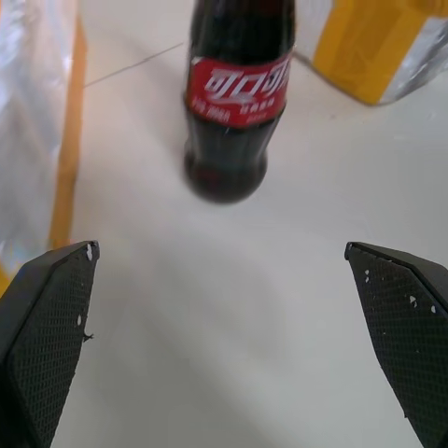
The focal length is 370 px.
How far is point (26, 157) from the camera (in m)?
0.186
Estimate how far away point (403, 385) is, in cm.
7.6
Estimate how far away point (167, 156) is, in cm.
26.8
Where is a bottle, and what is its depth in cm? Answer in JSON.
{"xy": [242, 37], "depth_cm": 15.5}
